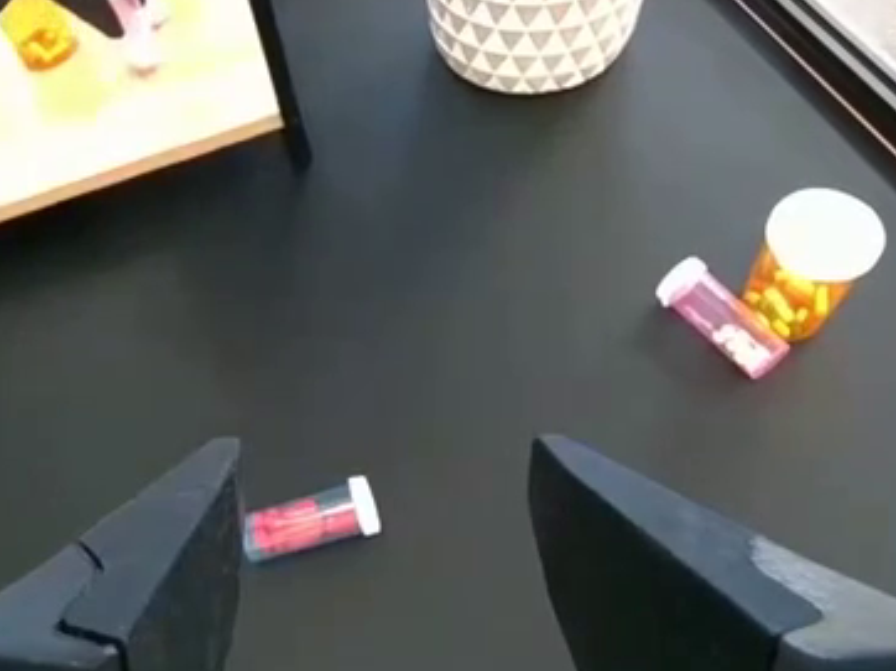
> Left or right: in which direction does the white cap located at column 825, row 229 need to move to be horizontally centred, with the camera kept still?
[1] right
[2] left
2
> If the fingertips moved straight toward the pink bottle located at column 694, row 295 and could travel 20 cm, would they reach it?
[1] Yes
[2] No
2
